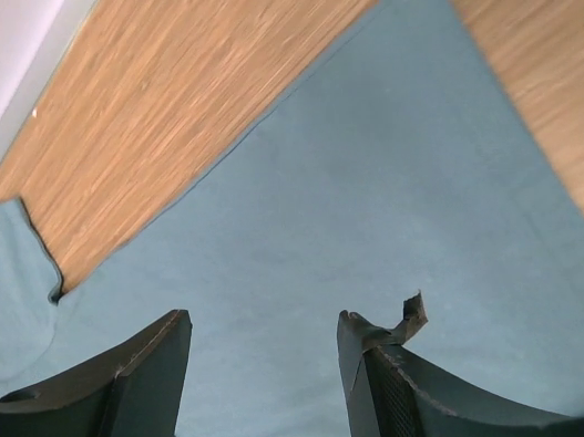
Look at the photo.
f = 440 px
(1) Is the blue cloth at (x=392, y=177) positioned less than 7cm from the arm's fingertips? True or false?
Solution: False
